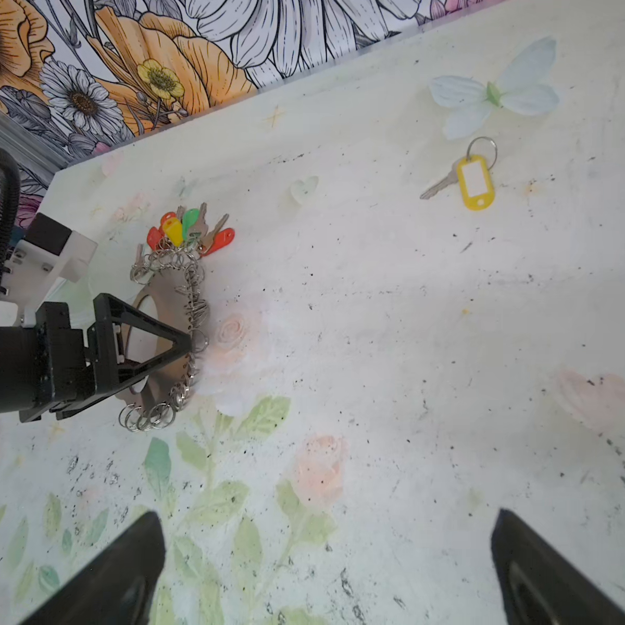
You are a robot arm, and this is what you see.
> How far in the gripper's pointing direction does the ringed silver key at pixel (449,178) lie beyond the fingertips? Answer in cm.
25.5 centimeters.
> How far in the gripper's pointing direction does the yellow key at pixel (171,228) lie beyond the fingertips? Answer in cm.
39.0 centimeters.
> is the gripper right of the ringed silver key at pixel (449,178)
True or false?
False.
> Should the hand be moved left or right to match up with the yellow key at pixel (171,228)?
Left.
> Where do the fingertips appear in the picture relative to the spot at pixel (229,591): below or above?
Above.
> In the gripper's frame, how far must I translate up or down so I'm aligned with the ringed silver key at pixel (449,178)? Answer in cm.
Up 6.1 centimeters.
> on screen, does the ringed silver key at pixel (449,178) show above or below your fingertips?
Above.
